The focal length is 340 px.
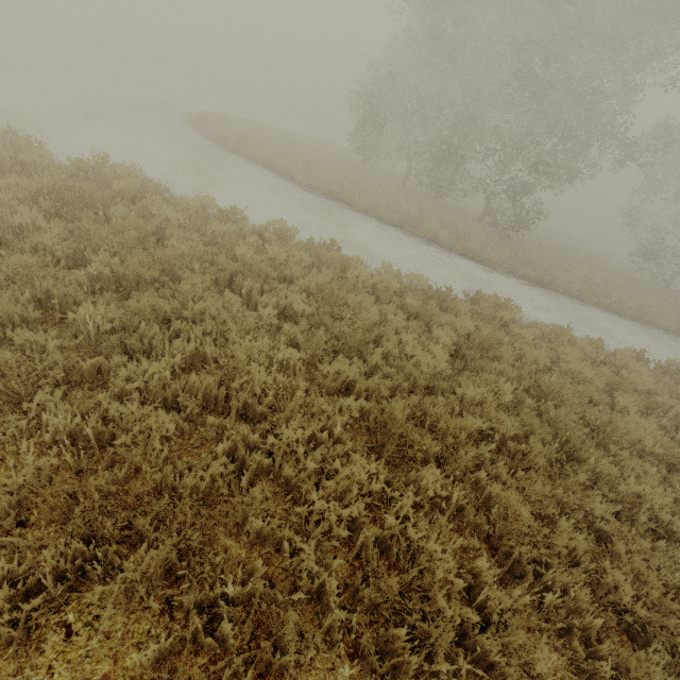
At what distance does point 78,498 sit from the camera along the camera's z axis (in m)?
2.64

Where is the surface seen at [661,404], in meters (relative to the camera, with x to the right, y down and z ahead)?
(7.17, 1.43, 7.58)

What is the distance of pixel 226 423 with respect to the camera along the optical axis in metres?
3.72

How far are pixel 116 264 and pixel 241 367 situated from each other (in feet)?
9.63

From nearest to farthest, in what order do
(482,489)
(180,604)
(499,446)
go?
(180,604)
(482,489)
(499,446)

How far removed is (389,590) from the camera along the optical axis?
2689 mm

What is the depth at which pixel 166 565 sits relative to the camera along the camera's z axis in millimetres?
2572

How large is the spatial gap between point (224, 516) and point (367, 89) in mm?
30556

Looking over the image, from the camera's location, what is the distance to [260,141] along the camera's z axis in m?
19.8

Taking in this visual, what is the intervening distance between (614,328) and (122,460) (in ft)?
57.7

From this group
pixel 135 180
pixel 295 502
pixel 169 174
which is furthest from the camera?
pixel 169 174

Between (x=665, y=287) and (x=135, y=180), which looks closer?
(x=135, y=180)

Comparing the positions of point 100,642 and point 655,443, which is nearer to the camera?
point 100,642

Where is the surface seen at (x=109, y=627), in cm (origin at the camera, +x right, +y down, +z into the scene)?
(-155, 194, 229)

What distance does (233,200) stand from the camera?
1158 cm

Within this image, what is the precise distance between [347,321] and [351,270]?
1950mm

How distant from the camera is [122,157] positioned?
37.8 ft

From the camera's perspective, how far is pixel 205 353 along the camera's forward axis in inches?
175

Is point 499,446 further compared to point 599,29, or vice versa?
point 599,29

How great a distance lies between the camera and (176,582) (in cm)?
260

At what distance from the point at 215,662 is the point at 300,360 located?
10.8 ft
